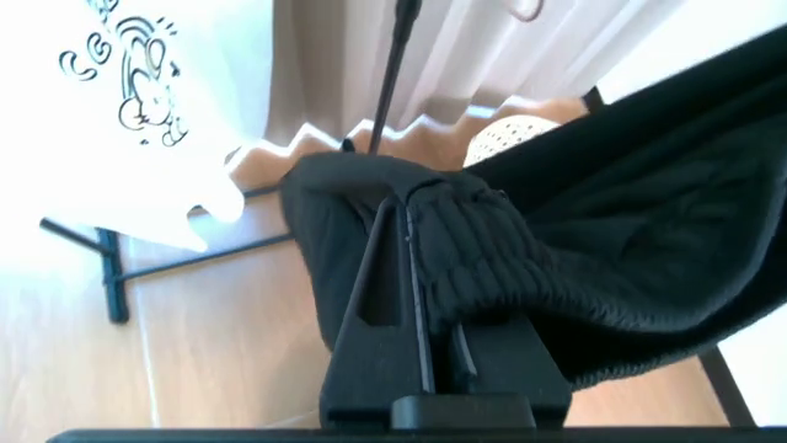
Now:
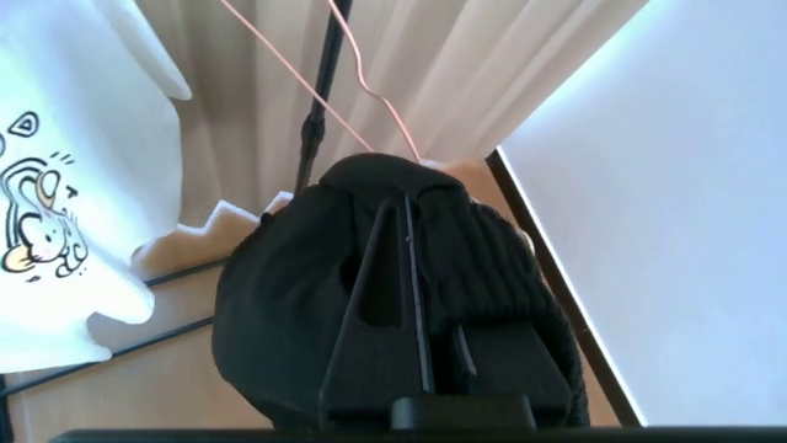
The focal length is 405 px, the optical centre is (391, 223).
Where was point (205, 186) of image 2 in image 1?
[292, 103]
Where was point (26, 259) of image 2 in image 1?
[138, 116]
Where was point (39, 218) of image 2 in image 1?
[148, 78]
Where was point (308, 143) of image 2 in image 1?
[401, 22]
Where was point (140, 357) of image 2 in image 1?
[229, 263]
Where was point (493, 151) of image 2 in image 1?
[592, 89]
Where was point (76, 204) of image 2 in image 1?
[178, 86]
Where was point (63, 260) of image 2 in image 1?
[168, 128]
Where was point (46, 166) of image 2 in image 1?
[153, 32]
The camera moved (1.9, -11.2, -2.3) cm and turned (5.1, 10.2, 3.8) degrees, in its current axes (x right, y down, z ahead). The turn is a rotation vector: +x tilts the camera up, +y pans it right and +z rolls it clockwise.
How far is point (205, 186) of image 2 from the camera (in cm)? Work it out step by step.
Match in image 1: (292, 103)
Lens distortion: small
With the camera's turn undone = (292, 103) rotated by (-5.1, -10.2, -3.8) degrees = (207, 145)
Shift in y = 145 - 186 = -41 px
Pixels from centre = 145 - 223 = -78 px
Depth = (focal length * move down - pixels from centre * move ahead) / shift = (405 * (-11.2) - (-78) * (-2.3)) / (-41) = (-4536 - 179.4) / (-41) = -4715.4 / (-41) = 115.0 cm
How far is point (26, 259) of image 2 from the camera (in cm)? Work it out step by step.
Match in image 1: (138, 116)
Lens distortion: small
With the camera's turn undone = (138, 116) rotated by (-5.1, -10.2, -3.8) degrees = (24, 163)
Shift in y = 163 - 259 = -96 px
Pixels from centre = 163 - 223 = -60 px
Depth = (focal length * move down - pixels from centre * move ahead) / shift = (405 * (-11.2) - (-60) * (-2.3)) / (-96) = (-4536 - 138) / (-96) = -4674 / (-96) = 48.7 cm
